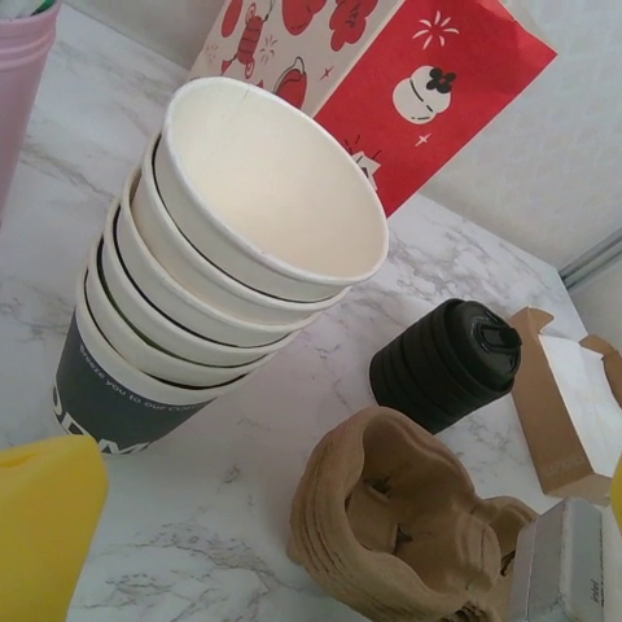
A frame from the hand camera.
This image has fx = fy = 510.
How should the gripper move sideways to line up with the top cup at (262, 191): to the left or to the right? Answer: left
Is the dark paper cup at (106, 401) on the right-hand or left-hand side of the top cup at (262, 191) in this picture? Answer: left
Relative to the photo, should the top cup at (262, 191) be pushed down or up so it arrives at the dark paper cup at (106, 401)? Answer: down
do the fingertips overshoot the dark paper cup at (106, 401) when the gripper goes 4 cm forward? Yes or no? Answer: no
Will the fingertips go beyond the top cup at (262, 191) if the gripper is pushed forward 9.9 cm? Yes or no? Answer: no
